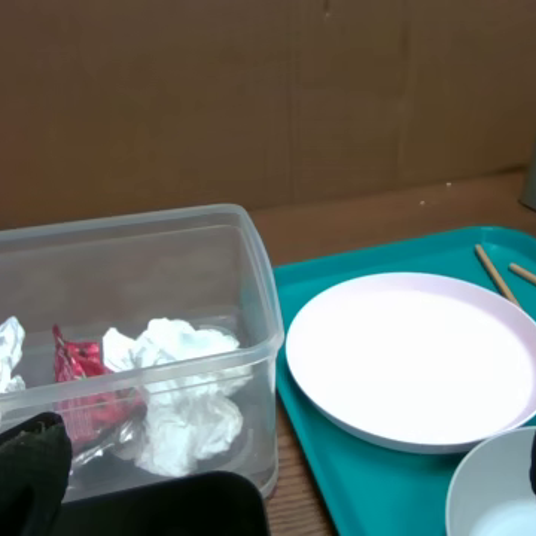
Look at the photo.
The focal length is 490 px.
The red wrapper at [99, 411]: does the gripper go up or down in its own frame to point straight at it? Shift down.
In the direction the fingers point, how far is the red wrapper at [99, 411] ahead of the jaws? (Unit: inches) 3.9 in from the fingertips.
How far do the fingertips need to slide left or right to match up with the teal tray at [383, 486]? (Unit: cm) It comes to 4.6 cm to the right.
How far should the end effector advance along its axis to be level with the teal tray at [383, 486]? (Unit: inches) Around 4.7 in to go.
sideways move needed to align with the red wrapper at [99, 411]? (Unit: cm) About 9.3 cm to the left.
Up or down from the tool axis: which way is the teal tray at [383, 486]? Go down.
